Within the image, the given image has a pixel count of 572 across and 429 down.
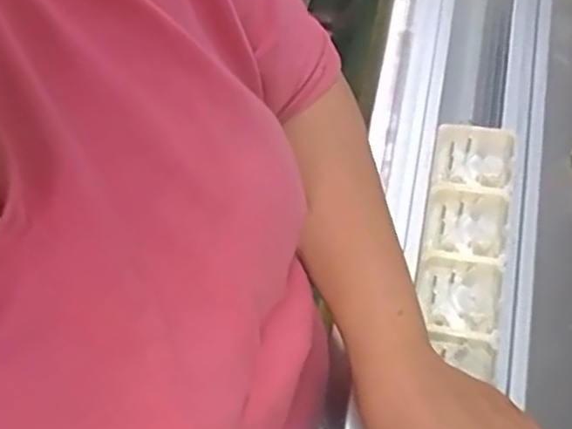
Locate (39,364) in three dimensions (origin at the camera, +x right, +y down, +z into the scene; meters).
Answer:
(-0.082, 0.050, 0.226)

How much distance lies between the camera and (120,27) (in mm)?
242

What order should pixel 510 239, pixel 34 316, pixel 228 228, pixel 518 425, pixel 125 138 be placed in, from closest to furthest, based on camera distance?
pixel 34 316 < pixel 125 138 < pixel 228 228 < pixel 518 425 < pixel 510 239

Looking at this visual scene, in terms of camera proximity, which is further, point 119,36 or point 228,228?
point 228,228

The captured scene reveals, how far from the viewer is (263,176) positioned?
1.019 ft

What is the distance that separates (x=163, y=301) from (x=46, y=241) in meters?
0.055

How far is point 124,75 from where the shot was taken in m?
0.247

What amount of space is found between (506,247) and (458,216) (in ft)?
0.118

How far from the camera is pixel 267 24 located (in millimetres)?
342

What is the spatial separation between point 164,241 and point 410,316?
17.0 cm

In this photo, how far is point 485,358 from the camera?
438 mm

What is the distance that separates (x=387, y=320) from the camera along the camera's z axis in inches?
14.96

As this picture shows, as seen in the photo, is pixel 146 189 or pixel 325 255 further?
pixel 325 255

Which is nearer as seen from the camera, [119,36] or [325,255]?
[119,36]

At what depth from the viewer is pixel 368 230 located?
1.313ft

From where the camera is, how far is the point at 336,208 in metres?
0.400

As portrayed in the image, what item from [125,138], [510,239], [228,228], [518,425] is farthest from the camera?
[510,239]

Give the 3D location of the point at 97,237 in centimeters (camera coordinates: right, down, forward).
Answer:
(-6.8, 0.8, 24.5)

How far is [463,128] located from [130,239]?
12.18 inches

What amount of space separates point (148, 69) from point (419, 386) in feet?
0.718

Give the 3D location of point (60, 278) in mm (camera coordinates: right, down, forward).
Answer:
(-78, 22, 234)

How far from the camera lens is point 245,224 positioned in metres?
0.301

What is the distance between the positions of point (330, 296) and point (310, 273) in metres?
0.018
